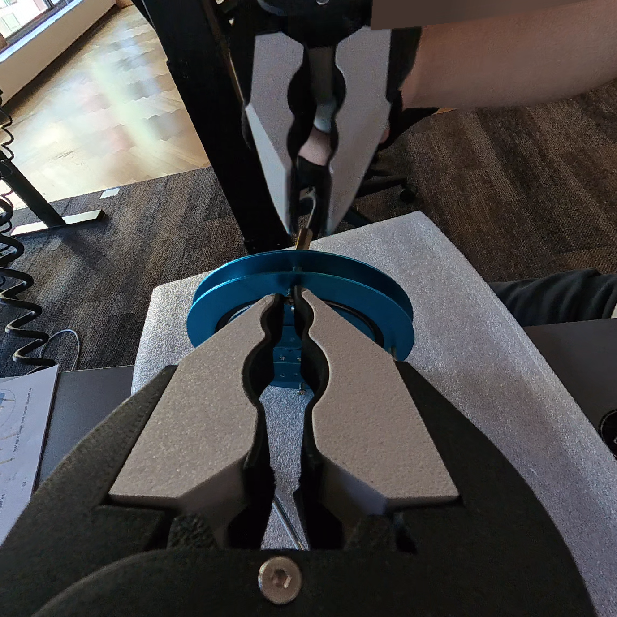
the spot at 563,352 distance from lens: 22.8 centimeters.
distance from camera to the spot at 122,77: 339.4 centimeters.
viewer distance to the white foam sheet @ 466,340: 24.4 centimeters.
